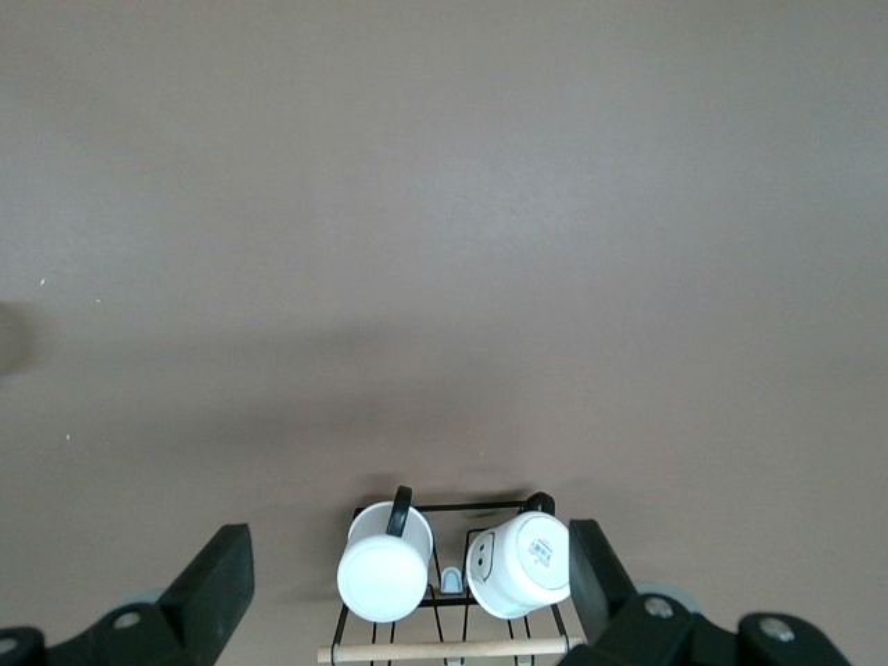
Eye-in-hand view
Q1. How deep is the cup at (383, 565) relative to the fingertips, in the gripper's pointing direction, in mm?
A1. about 335 mm

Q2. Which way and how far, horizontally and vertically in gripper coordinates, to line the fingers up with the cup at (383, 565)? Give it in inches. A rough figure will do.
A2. 2 in left / 8 in down

